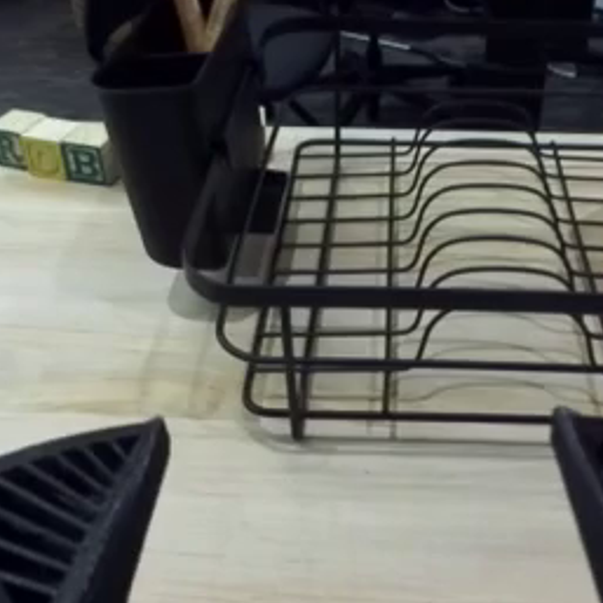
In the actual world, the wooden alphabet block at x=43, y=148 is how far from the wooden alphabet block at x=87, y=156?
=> ~0.034 m
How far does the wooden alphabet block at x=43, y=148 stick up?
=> ~0.029 m
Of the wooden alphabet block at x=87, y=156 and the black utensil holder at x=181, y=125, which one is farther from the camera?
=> the wooden alphabet block
